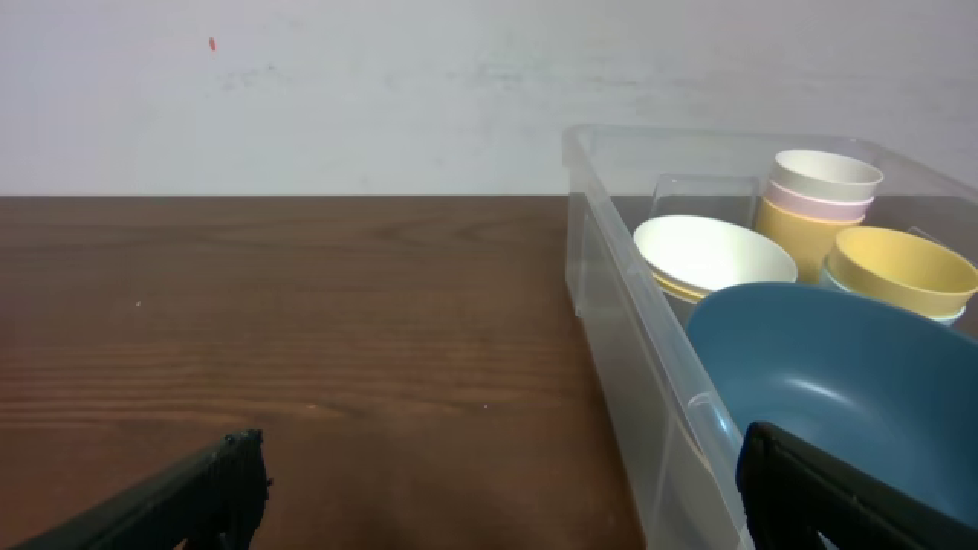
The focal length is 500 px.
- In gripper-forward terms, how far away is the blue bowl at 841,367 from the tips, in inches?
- About 6.3 inches, forward only.
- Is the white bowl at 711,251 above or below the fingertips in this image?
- In the image, the white bowl at 711,251 is above the fingertips.
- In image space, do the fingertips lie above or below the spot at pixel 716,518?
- In the camera image, the fingertips are above the spot at pixel 716,518.
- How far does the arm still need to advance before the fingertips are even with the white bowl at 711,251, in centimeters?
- 29.8 centimeters forward.
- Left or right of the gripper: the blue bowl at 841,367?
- Right!
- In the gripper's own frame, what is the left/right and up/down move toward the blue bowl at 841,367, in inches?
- To line the gripper up with the blue bowl at 841,367 in its own frame, it should move 7.9 inches right and 3.9 inches down.
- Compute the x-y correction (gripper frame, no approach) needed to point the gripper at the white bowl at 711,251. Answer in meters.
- The gripper should go 0.177 meters right and 0.086 meters down.
